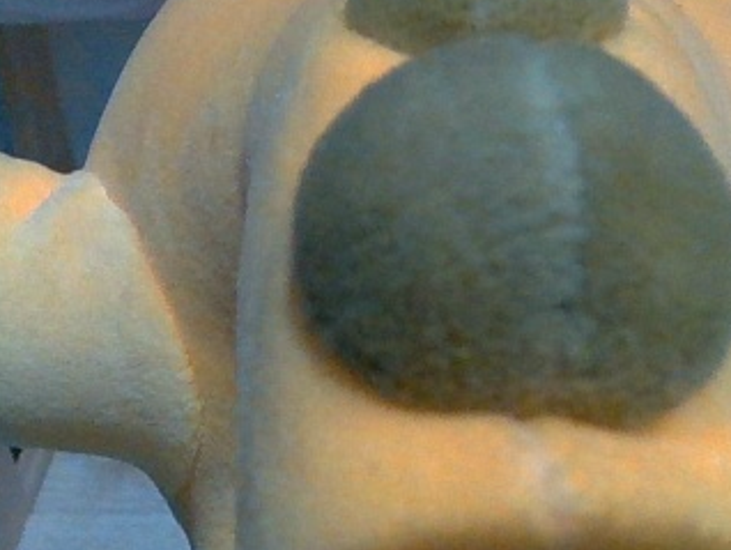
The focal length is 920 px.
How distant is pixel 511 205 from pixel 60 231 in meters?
0.09

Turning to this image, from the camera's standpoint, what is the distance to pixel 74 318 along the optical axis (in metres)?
0.12

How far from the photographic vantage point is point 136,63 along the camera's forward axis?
12.7 cm

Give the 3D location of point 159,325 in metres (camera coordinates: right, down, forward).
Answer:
(-0.026, 0.006, 0.118)

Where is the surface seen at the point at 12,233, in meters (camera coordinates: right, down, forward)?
(-0.047, -0.006, 0.123)

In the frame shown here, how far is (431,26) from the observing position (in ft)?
0.21

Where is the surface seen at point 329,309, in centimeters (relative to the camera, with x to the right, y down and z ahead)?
(-0.2, 0.2, 5.6)

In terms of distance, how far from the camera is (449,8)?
6.3 cm

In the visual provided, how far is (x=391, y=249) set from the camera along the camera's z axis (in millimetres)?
53

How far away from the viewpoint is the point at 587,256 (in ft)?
0.17

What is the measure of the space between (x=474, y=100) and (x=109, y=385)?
8.0 cm

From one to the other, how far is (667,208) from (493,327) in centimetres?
1.3

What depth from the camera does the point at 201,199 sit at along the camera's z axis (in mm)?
111

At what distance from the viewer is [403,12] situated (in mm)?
66

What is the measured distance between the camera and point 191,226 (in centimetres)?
11.3

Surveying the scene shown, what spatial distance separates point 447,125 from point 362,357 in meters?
0.01

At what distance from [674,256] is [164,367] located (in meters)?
0.08
